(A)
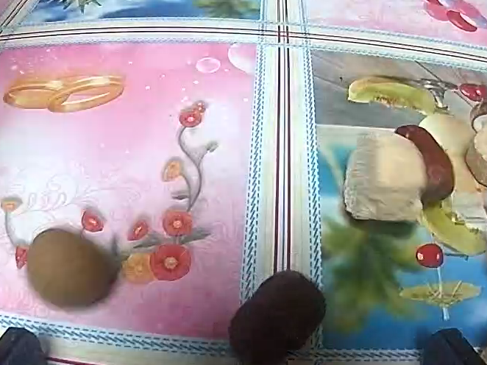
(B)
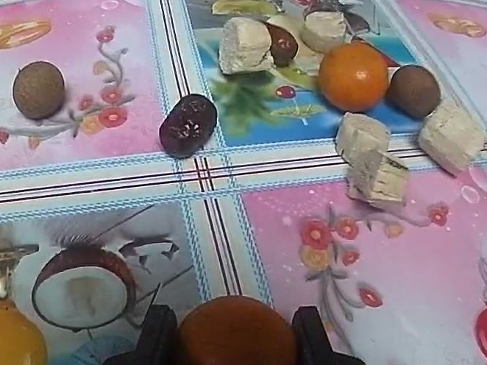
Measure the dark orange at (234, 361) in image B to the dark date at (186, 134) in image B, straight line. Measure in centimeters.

9.1

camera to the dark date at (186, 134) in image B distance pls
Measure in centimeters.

16.5

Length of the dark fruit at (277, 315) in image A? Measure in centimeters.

2.7

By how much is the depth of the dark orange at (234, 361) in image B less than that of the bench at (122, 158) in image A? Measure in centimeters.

5.1

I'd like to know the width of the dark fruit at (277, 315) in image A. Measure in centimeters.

1.8

